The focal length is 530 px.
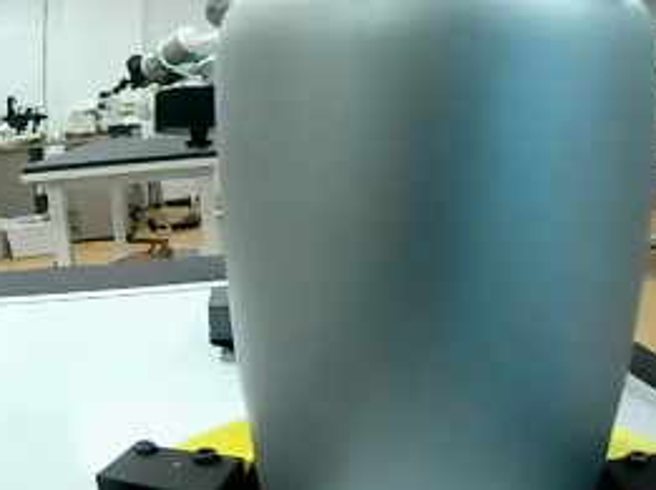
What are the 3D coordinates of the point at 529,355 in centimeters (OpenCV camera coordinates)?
(2.3, 1.3, 5.8)

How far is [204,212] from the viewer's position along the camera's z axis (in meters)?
1.704

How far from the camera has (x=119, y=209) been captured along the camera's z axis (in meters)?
2.772

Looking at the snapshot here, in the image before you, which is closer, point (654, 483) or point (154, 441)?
point (654, 483)

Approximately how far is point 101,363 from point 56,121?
5188 millimetres

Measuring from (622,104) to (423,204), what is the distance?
26 mm

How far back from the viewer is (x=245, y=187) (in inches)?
2.49

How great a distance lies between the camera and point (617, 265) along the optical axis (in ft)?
0.192

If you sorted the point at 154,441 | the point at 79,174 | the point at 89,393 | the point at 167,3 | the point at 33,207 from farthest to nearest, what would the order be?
the point at 167,3 > the point at 33,207 > the point at 79,174 > the point at 89,393 > the point at 154,441

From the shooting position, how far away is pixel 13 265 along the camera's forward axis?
10.104 feet

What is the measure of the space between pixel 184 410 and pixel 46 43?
17.734ft

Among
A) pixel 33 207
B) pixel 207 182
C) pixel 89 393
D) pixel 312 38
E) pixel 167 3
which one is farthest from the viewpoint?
pixel 167 3

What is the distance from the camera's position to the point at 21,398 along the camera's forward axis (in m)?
0.310

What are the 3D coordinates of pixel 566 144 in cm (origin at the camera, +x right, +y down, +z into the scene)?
(2.5, -1.1, 5.2)

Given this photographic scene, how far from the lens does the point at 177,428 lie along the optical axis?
28.7 cm

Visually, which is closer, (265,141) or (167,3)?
(265,141)

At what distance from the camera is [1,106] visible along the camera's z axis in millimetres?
4520

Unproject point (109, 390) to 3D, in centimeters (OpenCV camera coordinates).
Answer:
(-14.9, 9.6, 32.6)

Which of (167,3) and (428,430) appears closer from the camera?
(428,430)

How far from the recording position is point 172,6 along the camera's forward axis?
451.4cm

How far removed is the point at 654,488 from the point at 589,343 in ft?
0.106

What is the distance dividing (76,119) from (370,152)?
4325 millimetres
